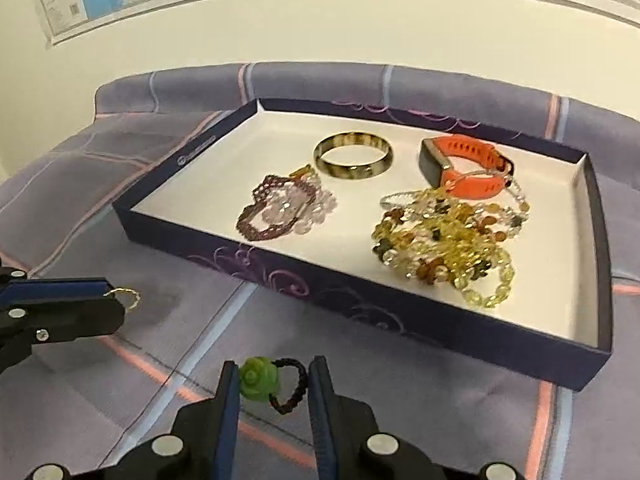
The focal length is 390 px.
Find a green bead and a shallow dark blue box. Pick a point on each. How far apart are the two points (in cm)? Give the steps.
Green bead: at (260, 377), depth ≈ 12.7 cm
Shallow dark blue box: at (568, 363), depth ≈ 12.6 cm
Offset across the image ≈ 12.8 cm
Depth offset = 12.7 - 12.6 = 0.1 cm
Straight-line distance = sqrt(offset across the image^2 + depth offset^2) = sqrt(12.8^2 + 0.1^2) = 12.8 cm
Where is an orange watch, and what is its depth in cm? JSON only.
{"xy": [494, 172], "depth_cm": 21.7}
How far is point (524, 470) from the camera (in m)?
0.118
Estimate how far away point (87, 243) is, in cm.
27.8
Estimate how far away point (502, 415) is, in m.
0.137
